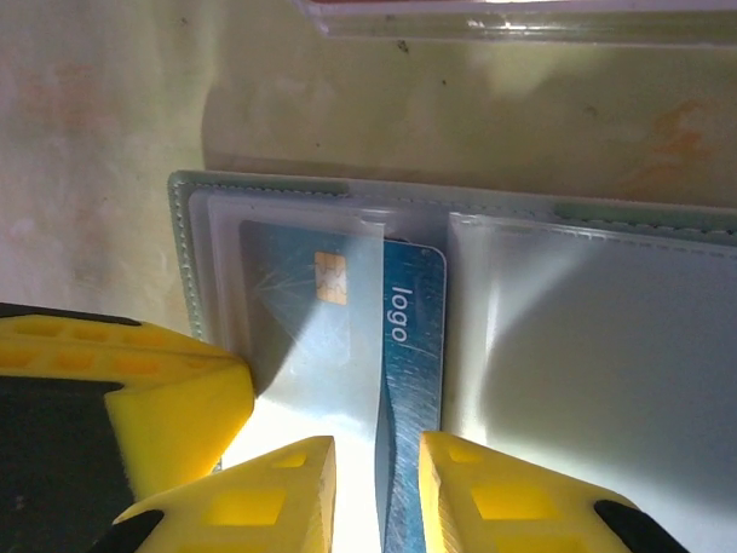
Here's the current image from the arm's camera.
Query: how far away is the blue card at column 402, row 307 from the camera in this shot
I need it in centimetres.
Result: 9.4
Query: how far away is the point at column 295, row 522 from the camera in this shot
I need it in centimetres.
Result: 6.1
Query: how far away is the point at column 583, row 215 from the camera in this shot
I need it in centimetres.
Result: 7.9
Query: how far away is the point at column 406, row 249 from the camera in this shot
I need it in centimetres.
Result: 9.1
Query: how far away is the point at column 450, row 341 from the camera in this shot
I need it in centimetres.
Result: 9.3
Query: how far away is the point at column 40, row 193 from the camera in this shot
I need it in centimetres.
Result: 19.5
